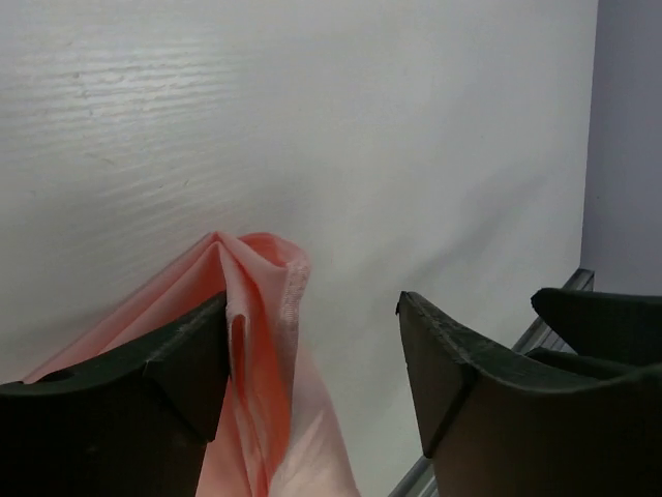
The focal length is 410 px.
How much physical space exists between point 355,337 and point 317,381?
0.038 metres

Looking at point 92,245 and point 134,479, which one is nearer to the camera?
point 134,479

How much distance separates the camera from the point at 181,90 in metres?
0.154

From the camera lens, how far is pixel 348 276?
0.238 m

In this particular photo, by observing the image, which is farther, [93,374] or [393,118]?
[393,118]

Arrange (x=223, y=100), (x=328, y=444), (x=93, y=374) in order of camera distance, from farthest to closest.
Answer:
(x=328, y=444), (x=223, y=100), (x=93, y=374)

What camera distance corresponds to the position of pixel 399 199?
0.856 feet

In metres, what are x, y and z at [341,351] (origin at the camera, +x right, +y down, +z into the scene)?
(0.005, 0.059, 0.246)

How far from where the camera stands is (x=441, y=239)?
12.04 inches

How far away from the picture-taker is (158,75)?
147 millimetres

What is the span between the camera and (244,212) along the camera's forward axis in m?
0.182

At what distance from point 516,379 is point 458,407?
0.061 ft

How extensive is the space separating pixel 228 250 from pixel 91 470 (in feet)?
0.349

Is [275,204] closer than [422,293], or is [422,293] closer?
[275,204]

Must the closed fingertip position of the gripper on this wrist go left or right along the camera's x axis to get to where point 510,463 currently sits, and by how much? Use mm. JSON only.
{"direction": "right", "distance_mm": 34}

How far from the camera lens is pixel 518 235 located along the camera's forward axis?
0.412 meters

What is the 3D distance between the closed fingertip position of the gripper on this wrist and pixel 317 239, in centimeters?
7.0

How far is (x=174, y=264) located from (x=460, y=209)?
9.06 inches

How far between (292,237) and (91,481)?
14.7 centimetres

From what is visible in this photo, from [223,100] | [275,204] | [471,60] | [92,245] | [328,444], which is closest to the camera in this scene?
[92,245]

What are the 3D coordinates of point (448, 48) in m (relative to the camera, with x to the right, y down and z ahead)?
(0.077, -0.139, 0.271)

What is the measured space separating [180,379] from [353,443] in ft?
0.677

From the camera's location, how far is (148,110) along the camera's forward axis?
5.76 inches

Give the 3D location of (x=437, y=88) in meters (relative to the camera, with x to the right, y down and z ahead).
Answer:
(0.069, -0.111, 0.270)

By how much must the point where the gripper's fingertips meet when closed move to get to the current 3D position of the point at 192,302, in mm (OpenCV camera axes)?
(-52, 4, 16)

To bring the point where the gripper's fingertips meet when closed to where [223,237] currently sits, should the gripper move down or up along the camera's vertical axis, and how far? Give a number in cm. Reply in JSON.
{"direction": "up", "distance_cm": 2.3}

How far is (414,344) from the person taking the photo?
12.6 centimetres
